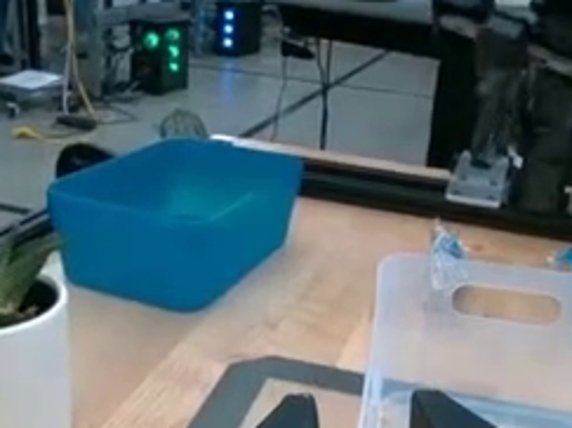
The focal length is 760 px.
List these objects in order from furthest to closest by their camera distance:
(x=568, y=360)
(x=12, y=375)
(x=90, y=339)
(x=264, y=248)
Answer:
(x=264, y=248), (x=90, y=339), (x=568, y=360), (x=12, y=375)

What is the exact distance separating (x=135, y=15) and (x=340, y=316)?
11.320 feet

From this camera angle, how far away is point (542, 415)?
418 mm

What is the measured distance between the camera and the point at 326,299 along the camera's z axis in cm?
54.1

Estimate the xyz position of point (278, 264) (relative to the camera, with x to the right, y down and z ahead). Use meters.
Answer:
(-0.005, 0.040, 0.596)

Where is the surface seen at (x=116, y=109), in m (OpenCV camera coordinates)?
(-0.791, -0.483, 3.621)

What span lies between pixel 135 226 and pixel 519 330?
25.3 cm

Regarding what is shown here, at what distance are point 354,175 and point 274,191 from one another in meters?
0.220

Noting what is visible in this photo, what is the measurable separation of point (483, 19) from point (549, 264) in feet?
0.753

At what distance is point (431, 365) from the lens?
417 mm

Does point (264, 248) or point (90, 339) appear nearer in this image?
point (90, 339)

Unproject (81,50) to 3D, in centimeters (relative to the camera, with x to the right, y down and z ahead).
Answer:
(-98.5, -78.1, 375.1)

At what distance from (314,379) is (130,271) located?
158 mm

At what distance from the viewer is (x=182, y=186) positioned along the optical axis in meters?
0.665

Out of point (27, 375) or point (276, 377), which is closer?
point (27, 375)

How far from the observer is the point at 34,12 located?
12.171 feet

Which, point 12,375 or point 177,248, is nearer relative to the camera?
point 12,375

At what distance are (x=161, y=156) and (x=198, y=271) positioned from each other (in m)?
0.167

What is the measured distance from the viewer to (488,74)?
54.4 centimetres

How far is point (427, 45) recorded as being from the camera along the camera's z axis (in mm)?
1150

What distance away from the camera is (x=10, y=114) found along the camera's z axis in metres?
3.638

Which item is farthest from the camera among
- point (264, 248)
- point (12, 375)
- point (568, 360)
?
point (264, 248)

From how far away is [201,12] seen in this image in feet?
13.689
